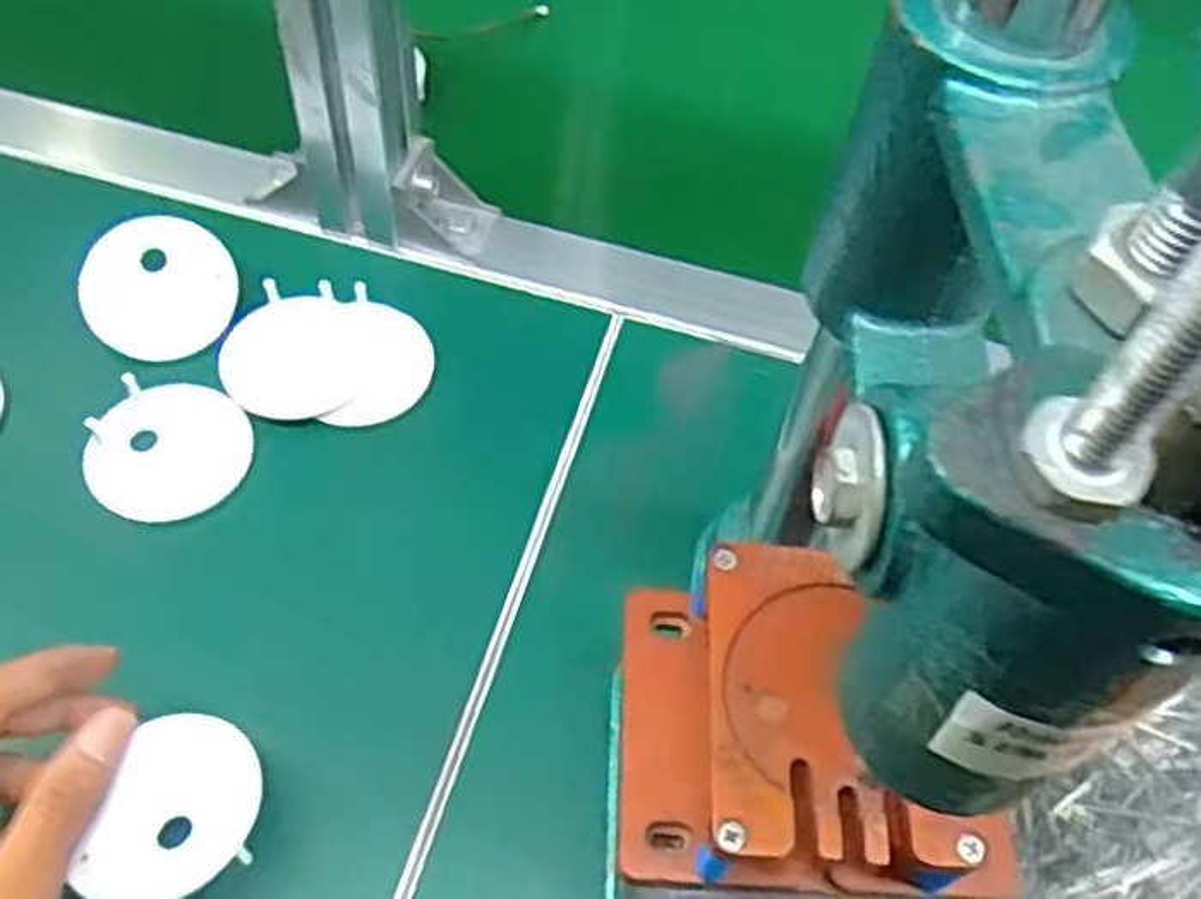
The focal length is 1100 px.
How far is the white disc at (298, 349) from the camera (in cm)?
46.0
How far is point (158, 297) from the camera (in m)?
0.470
